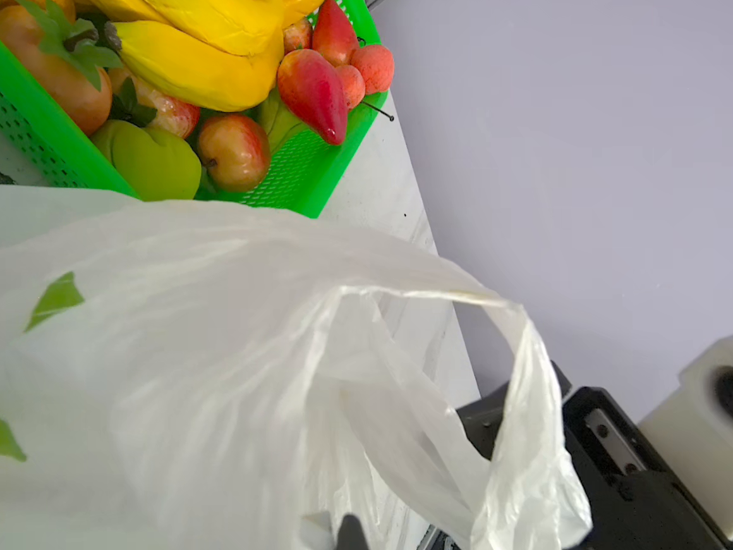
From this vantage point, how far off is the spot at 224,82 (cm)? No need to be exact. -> 30 cm
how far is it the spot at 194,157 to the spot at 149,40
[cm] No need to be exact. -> 6 cm
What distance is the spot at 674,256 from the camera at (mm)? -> 631 mm
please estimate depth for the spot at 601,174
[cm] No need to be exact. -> 66 cm
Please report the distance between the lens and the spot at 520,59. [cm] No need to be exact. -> 68 cm
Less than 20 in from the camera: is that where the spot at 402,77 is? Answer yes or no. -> No
